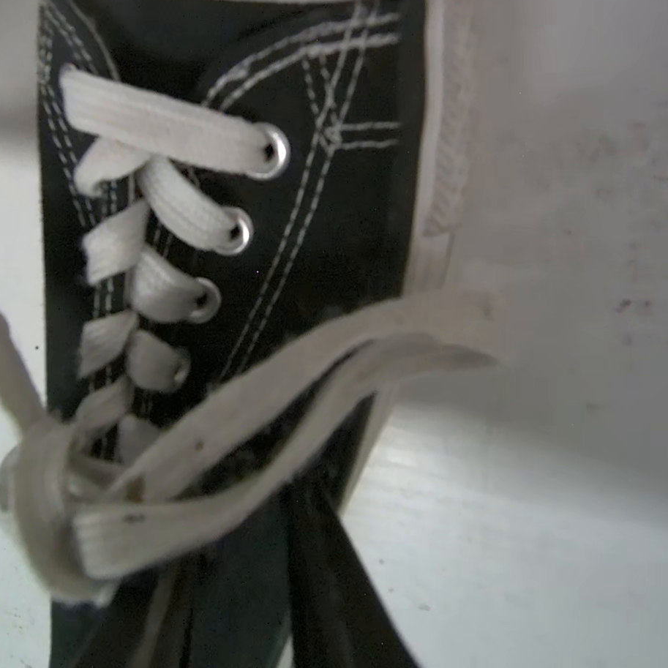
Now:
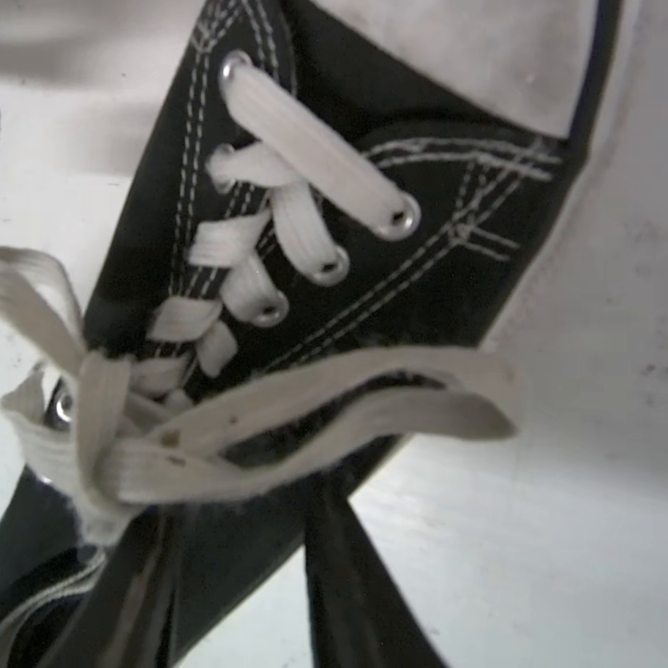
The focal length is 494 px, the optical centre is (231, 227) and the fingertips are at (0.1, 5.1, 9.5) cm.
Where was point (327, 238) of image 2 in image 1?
[208, 202]
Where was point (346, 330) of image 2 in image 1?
[280, 289]
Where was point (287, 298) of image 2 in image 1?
[211, 282]
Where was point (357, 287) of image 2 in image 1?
[269, 240]
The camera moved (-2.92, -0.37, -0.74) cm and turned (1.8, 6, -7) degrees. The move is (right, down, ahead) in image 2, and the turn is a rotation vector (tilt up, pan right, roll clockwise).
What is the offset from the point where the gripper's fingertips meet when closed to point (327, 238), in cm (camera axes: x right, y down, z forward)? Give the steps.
Same point in image 1: (208, 202)
Lens distortion: small
Without the rotation = (208, 202) rotated by (-1.8, -6, 7) degrees = (158, 212)
Disparity in x = 158 − 327 = -169 px
Pixels from centre = 158 − 231 = -73 px
Depth = (focal length × move right − pixels from centre × move ahead) ÷ disparity = (494 × (-2.92) − (-73) × (-0.74)) ÷ (-169) = (-1442.48 − 54.02) ÷ (-169) = -1496.5 ÷ (-169) = 8.9 cm
Right of the camera = (x − centre x) × depth ÷ focal length = (327 − 231) × 8.9 ÷ 494 = 1.7 cm
Down from the camera = (y − centre y) × depth ÷ focal length = (238 − 227) × 8.9 ÷ 494 = 0.2 cm
Offset = (right, down, depth) − fingertips = (1.7, 0.2, 8.9) − (0.1, 5.1, 9.5) = (1.6, -4.9, -0.6) cm
Between the fingers? no
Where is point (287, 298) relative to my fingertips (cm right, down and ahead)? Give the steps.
Same point in image 1: (211, 282)
Lens distortion: small
Without the rotation = (211, 282) rotated by (-1.8, -6, 7) degrees = (151, 292)
Disparity in x = 151 − 287 = -136 px
Pixels from centre = 151 − 231 = -80 px
Depth = (focal length × move right − pixels from centre × move ahead) ÷ disparity = (494 × (-2.92) − (-80) × (-0.74)) ÷ (-136) = (-1442.48 − 59.2) ÷ (-136) = -1501.68 ÷ (-136) = 11.0 cm
Right of the camera = (x − centre x) × depth ÷ focal length = (287 − 231) × 11.0 ÷ 494 = 1.2 cm
Down from the camera = (y − centre y) × depth ÷ focal length = (298 − 227) × 11.0 ÷ 494 = 1.6 cm
Offset = (right, down, depth) − fingertips = (1.2, 1.6, 11.0) − (0.1, 5.1, 9.5) = (1.1, -3.5, 1.5) cm
Between the fingers? no
